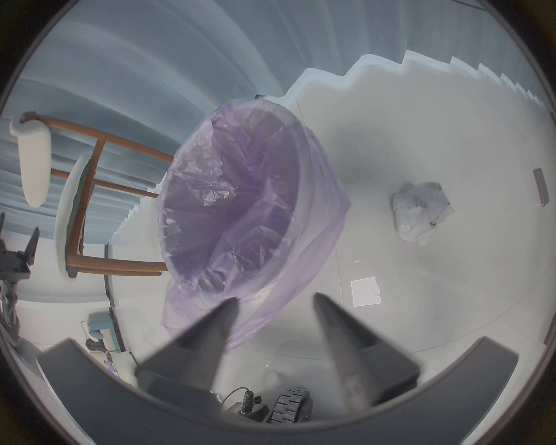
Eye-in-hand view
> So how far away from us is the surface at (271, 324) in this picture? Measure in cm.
Looks like 34.8cm.
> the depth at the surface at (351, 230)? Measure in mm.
Its depth is about 296mm.
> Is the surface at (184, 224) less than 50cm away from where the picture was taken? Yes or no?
Yes
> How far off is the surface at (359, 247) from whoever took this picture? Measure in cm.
28.5cm or so.
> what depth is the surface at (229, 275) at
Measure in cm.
About 11.7cm.
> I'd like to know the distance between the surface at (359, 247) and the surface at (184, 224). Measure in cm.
31.9cm
